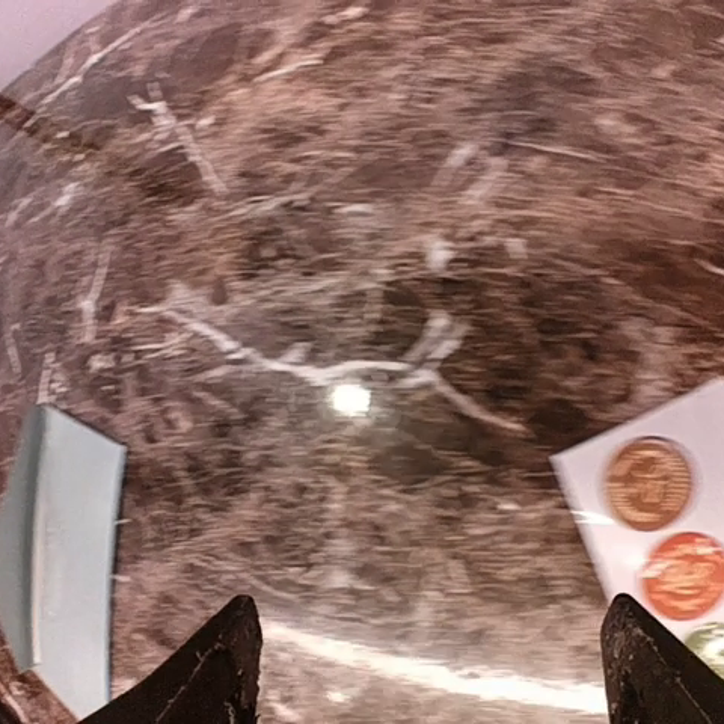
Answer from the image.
Considering only the image's vertical axis, the way the green sticker seen at (723, 644) lies from the brown sticker seen at (649, 474) is down.
The gripper backs away from the green sticker seen at (723, 644) by moving to the left.
Side of the gripper the brown sticker seen at (649, 474) is on (as seen in the image): right
